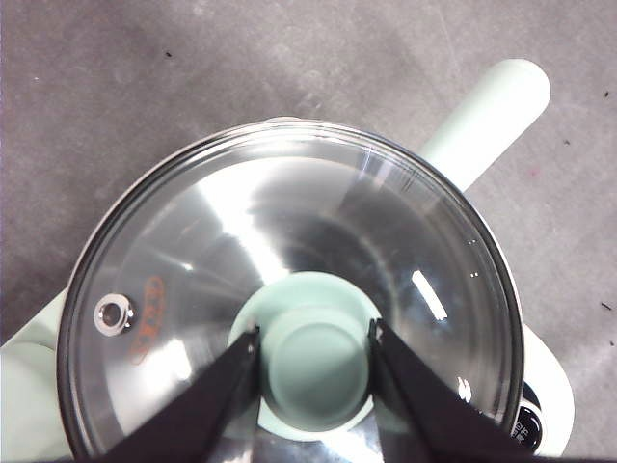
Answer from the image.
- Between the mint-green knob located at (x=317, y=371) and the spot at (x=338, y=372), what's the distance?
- 5 millimeters
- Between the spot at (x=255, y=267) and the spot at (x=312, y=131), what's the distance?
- 57 millimeters
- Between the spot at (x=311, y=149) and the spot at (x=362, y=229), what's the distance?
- 38 millimeters
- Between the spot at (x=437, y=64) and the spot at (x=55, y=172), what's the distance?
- 273 millimeters
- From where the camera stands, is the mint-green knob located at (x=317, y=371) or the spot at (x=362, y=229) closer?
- the mint-green knob located at (x=317, y=371)
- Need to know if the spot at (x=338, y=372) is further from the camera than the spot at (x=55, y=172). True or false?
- false
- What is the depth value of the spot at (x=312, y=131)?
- 167 millimeters
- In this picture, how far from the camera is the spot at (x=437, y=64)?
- 321 millimeters
